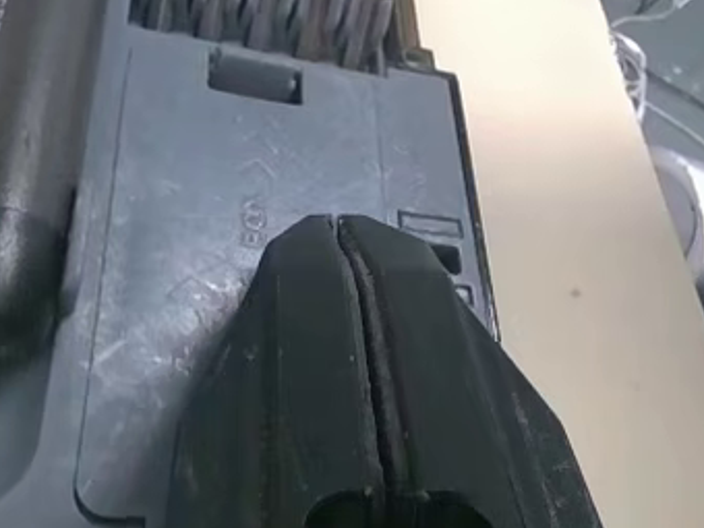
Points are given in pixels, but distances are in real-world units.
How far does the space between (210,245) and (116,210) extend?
0.041ft

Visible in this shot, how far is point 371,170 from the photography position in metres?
0.119

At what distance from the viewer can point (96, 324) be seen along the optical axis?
91mm

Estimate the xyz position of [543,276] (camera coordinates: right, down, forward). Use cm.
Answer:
(3.2, 0.2, 14.2)

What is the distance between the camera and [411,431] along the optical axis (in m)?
0.063

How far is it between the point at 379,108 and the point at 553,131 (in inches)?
1.96

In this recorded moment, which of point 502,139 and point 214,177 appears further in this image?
point 502,139

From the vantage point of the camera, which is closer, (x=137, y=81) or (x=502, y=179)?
(x=137, y=81)

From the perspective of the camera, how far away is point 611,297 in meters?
0.147

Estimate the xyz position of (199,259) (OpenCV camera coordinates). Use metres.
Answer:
(-0.019, -0.001, 0.101)

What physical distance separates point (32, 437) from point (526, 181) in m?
0.099

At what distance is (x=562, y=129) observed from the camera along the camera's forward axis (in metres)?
0.163

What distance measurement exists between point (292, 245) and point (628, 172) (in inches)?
3.89

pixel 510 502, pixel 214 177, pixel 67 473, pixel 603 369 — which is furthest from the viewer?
pixel 603 369

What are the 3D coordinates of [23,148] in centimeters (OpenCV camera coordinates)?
(-3.8, -1.3, 9.2)

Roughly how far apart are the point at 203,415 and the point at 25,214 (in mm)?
34

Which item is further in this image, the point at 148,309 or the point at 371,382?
the point at 148,309

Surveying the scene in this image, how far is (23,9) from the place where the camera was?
0.103 meters

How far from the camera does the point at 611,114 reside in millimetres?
172

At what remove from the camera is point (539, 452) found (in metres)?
0.066

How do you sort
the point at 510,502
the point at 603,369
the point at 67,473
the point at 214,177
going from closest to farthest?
the point at 510,502
the point at 67,473
the point at 214,177
the point at 603,369

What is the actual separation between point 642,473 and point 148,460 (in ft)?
0.262

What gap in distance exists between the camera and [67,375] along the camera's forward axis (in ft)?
0.287
